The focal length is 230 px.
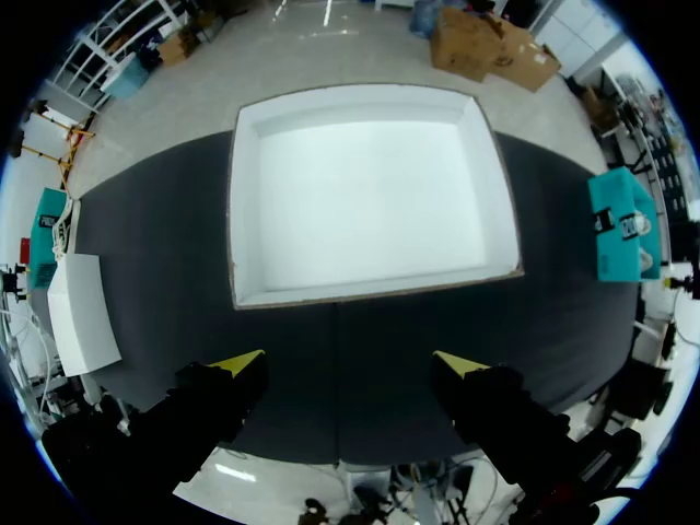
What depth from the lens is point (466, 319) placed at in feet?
1.15

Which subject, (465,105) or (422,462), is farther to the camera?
(422,462)

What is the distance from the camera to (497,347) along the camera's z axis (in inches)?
13.80

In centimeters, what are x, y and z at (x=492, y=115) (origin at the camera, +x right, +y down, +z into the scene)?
(78.4, -86.0, 89.8)

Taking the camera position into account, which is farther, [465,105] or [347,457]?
[347,457]

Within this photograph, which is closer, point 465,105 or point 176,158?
point 465,105

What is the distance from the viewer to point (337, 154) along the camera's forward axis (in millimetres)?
351

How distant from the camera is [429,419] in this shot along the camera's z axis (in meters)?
0.35

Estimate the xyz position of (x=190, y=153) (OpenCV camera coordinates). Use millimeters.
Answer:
(-339, -243, 353)

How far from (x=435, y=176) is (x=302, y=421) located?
0.49 meters

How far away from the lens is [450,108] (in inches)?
12.01

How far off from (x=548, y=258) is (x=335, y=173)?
0.46 metres

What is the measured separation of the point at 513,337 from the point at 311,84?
1438 millimetres

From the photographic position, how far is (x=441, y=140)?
0.35 metres

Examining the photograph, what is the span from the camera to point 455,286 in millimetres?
246

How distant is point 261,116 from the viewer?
0.29 metres

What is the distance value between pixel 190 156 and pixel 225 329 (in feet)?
1.18

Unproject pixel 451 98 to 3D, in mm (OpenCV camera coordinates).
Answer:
(162, -279, 276)

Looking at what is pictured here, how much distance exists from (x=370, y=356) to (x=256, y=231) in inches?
10.45

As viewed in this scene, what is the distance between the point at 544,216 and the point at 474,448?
53.6 centimetres

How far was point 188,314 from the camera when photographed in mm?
351
